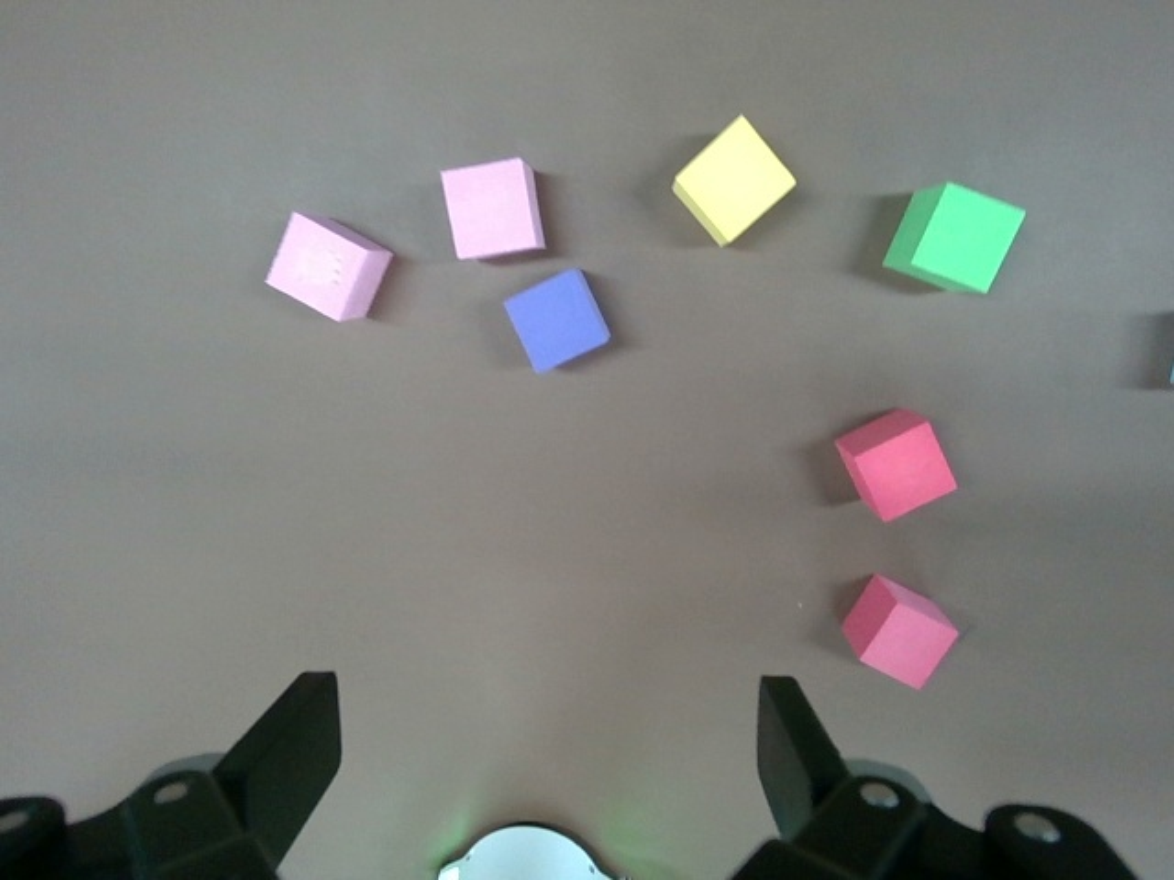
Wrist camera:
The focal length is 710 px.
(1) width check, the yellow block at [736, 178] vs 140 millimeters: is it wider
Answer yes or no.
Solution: No.
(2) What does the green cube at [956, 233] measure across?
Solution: 79 millimeters.
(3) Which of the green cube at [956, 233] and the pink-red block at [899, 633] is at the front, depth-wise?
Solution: The green cube.
